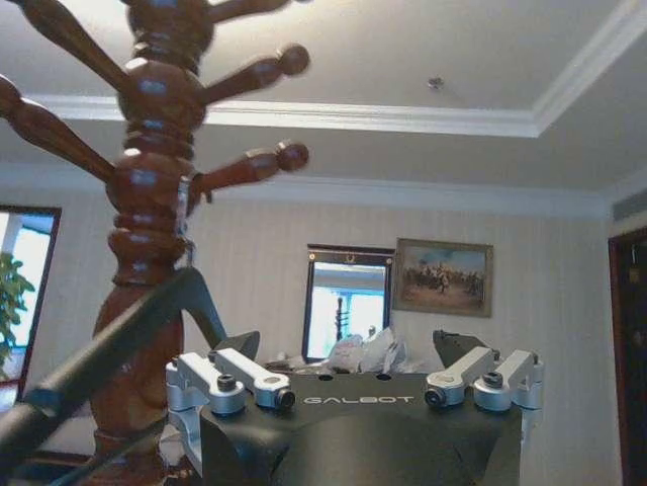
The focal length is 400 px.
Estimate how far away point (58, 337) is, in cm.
346.5
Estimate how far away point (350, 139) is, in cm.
279.7
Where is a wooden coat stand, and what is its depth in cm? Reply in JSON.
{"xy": [156, 187], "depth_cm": 36.6}
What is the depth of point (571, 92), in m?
2.143
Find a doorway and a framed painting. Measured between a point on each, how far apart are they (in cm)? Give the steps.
Doorway: at (628, 248), depth ≈ 323.0 cm
Framed painting: at (443, 277), depth ≈ 340.0 cm
Gap in the image plane ≈ 148.5 cm
Depth gap = 340.0 − 323.0 = 17.0 cm
Distance = √(gap in the image plane² + depth gap²) = √(148.5² + 17.0²) = 149.5 cm
